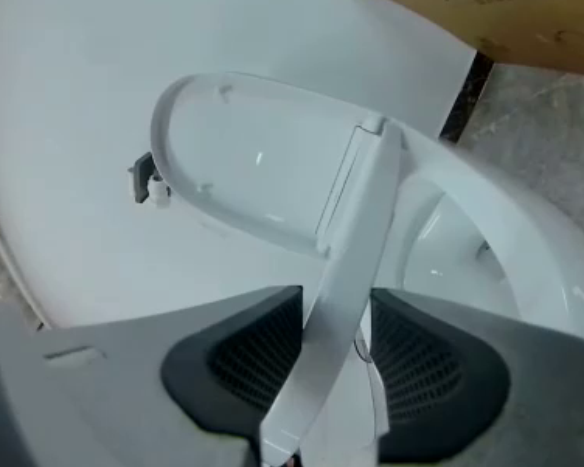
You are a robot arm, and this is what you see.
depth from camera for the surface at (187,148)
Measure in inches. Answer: 22.2
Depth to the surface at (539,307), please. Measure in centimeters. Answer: 13.8
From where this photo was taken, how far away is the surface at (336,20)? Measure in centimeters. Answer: 48.3
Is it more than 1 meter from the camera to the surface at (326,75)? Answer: Nope
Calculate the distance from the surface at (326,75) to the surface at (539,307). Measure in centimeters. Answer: 71.5
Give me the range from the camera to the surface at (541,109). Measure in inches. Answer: 13.9
